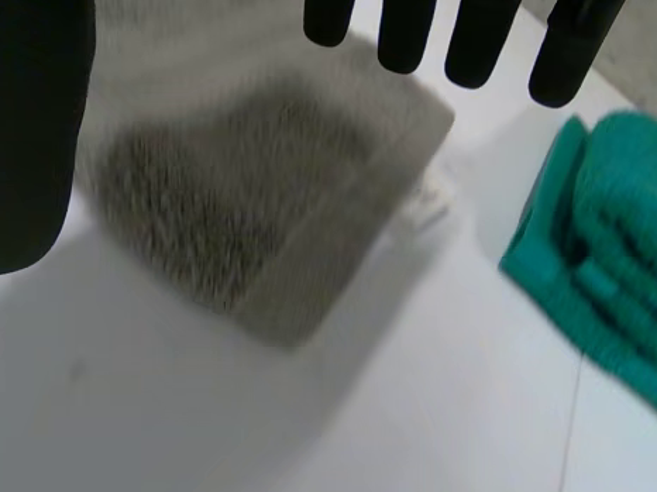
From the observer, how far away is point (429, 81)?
31.8 cm

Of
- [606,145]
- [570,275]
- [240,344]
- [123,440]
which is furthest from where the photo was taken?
[606,145]

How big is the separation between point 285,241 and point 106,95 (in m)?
0.075

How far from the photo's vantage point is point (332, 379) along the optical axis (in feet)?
0.526

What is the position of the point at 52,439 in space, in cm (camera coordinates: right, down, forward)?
(-5.7, 4.0, 11.4)

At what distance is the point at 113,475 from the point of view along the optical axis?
117 mm

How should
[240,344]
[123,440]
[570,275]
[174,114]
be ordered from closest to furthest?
[123,440] → [240,344] → [174,114] → [570,275]

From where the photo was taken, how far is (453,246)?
9.14 inches

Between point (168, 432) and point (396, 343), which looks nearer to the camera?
point (168, 432)

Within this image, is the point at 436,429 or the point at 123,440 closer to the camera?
the point at 123,440

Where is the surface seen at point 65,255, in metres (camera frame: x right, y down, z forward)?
(-0.067, 0.002, 0.139)

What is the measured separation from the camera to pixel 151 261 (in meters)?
0.151

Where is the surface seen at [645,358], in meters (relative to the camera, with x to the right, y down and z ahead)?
(0.127, 0.045, 0.226)

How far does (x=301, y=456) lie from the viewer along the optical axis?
5.57 inches

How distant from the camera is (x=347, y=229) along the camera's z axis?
20.2 centimetres

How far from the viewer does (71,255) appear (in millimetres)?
140

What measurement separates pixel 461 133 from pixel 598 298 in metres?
0.117

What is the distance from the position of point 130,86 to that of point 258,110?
0.046 meters

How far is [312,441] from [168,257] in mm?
63

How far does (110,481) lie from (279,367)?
52mm

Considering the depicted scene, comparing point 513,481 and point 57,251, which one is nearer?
point 57,251

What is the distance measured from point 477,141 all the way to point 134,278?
21.6 centimetres

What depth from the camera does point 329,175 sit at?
21.5 cm
